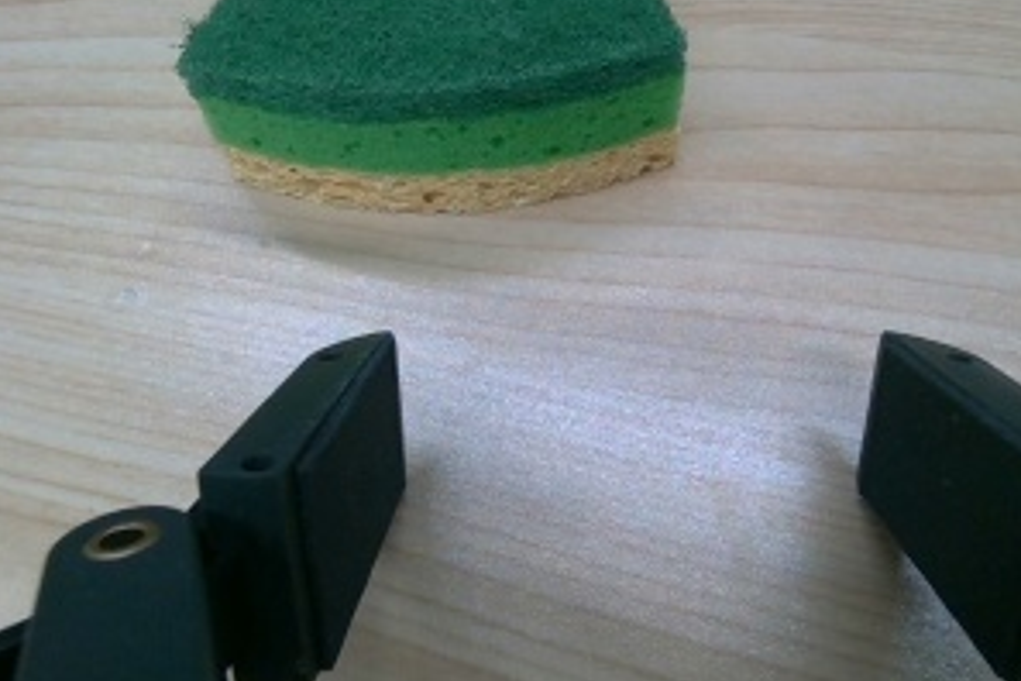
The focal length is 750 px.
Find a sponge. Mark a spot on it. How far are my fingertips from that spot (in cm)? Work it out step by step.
Where the fingertips would meet: at (632, 401), depth ≈ 11.2 cm
Sponge: at (438, 77), depth ≈ 10.9 cm
Ahead = object depth - fingertip depth = 10.9 - 11.2 = -0.3 cm
Right of the fingertips ≈ -2.9 cm
Down from the fingertips ≈ -4.8 cm
Distance = √(ahead² + right² + down²) = √((-0.3)² + (-2.9)² + (-4.8)²) = 5.6 cm
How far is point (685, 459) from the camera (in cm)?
10.9
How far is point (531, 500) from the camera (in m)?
0.106
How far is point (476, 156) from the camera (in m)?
0.119
